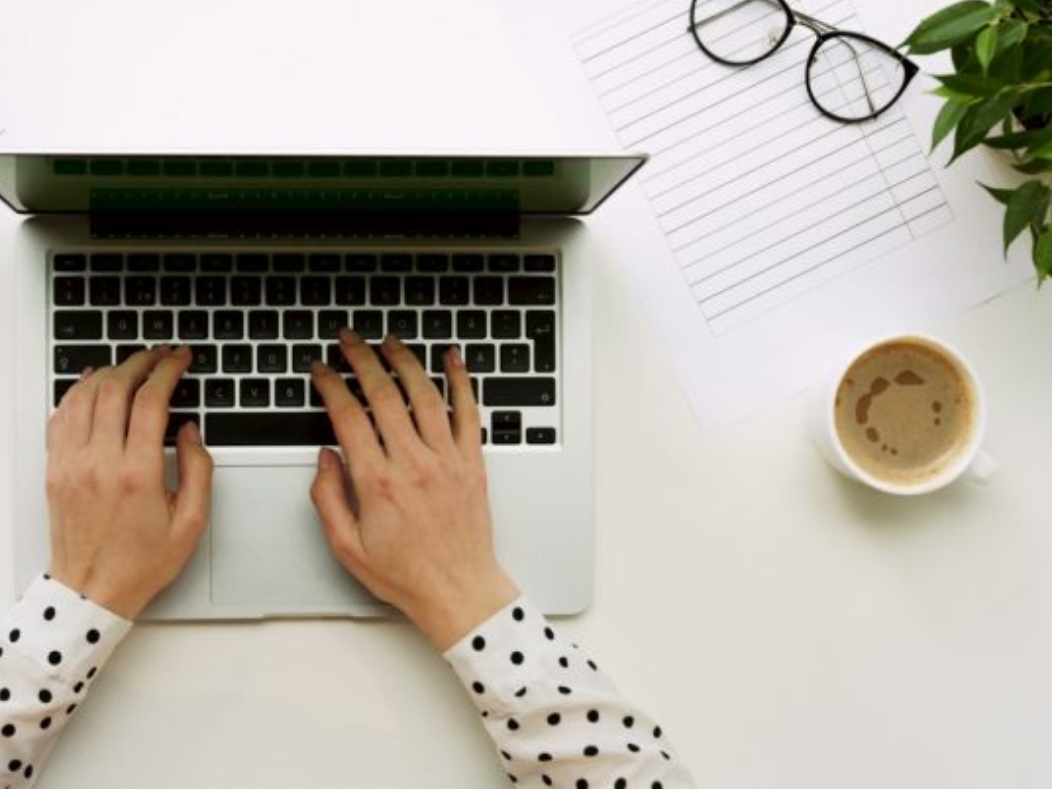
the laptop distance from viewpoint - 66.0 centimeters.
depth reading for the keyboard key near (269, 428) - 66.0 centimeters.
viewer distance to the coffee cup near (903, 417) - 68.0 centimeters.
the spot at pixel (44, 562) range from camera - 66.2 centimeters.
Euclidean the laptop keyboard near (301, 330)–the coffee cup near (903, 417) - 33.4 centimeters.
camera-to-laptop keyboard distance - 66.0 centimeters.
